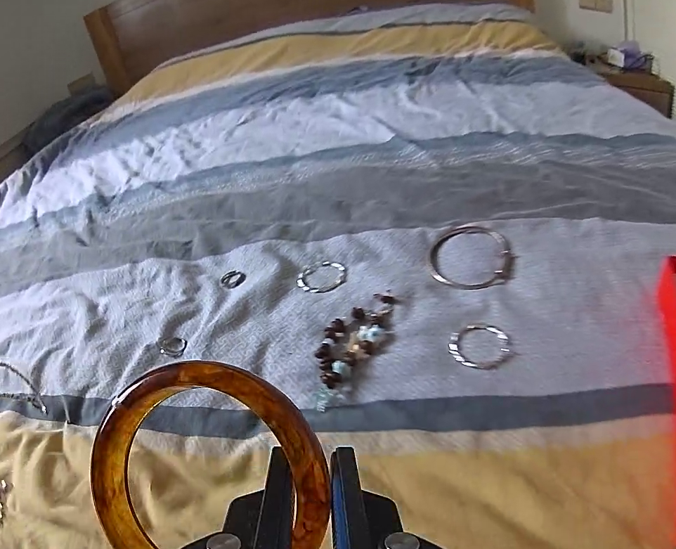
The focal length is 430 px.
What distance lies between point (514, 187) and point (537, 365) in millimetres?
233

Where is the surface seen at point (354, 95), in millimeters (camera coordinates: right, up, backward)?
(37, 366, -830)

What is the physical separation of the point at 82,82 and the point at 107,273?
6.125 ft

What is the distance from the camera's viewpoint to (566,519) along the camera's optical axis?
0.174m

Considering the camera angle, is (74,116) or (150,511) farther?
(74,116)

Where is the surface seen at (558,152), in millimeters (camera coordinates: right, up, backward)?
(284, 168, -498)

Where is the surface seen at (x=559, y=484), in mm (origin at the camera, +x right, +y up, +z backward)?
(122, -106, -190)

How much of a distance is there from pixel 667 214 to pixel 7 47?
239.3 centimetres

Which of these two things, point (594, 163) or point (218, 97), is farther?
point (218, 97)

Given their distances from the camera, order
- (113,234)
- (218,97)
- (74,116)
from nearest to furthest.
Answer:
(113,234) < (218,97) < (74,116)

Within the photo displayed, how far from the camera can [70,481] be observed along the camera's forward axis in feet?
0.756

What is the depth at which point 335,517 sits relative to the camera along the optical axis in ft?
0.272

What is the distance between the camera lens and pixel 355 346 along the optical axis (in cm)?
29.0

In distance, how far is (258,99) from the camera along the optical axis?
3.071ft

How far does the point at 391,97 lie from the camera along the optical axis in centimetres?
77.9

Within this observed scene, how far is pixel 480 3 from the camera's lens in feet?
4.255

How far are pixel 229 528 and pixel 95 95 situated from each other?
2.125 metres

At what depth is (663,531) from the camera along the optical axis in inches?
5.98

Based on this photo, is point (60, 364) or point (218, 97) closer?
point (60, 364)

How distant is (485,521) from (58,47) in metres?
2.336

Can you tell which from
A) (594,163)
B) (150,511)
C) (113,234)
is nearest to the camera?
(150,511)

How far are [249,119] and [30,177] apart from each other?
2.283 feet

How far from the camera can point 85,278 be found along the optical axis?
44.2 cm
